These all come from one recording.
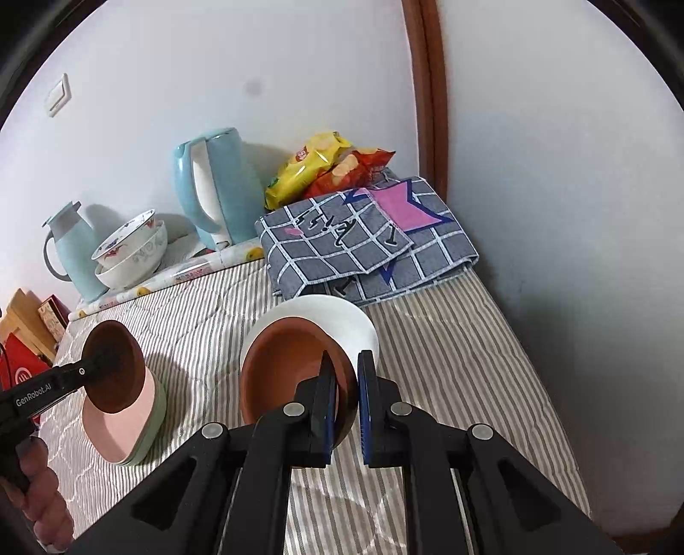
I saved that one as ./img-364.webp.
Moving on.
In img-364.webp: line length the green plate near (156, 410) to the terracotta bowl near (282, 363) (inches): 9
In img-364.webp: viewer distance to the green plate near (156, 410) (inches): 8
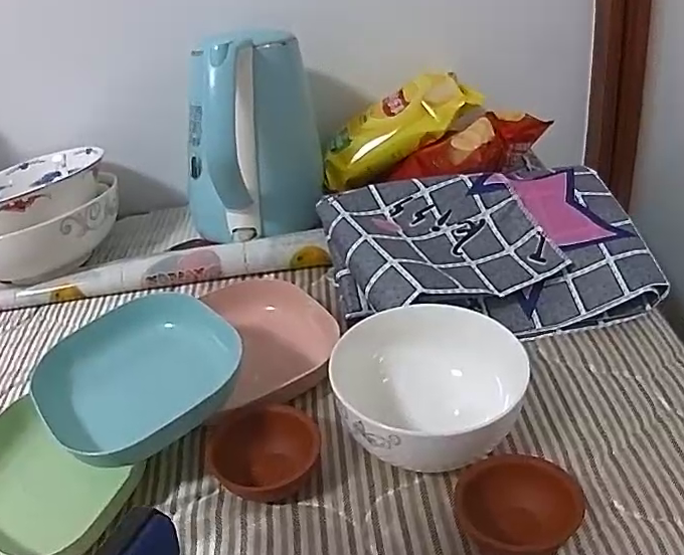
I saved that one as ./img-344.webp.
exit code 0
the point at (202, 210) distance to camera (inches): 24
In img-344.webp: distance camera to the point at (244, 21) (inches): 26
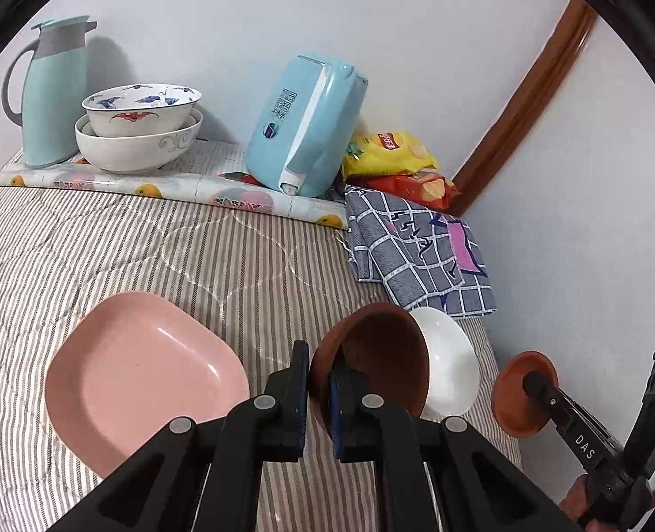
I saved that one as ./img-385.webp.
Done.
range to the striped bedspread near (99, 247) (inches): 8
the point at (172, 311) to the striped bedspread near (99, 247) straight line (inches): 6
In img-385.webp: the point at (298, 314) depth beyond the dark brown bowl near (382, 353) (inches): 6
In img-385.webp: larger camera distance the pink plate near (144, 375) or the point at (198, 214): point at (198, 214)
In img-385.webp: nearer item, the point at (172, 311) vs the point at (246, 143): point at (172, 311)
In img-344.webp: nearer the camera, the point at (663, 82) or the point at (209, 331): point at (209, 331)
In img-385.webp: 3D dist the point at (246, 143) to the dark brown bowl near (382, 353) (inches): 18
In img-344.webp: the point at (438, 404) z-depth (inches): 16
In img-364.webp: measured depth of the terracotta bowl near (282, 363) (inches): 5
